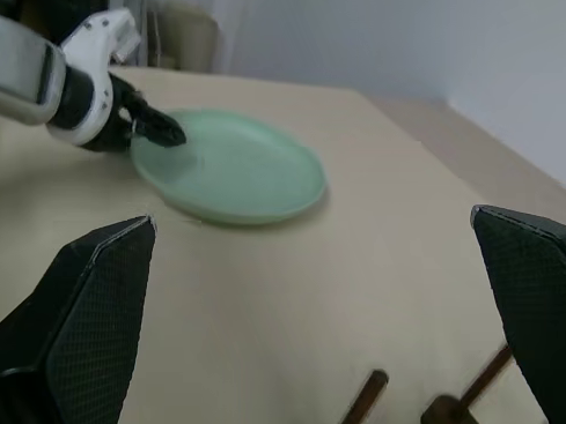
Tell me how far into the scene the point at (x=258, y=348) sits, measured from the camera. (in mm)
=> Looks like 297 mm.
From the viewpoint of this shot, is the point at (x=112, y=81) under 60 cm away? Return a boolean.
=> true
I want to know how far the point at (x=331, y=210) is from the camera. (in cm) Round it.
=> The camera is 46 cm from the point at (x=331, y=210).
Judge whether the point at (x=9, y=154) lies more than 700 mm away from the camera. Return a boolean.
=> false
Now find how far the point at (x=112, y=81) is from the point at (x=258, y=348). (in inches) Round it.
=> I'd say 10 in.
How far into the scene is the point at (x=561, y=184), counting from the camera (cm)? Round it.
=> I'd estimate 67 cm.
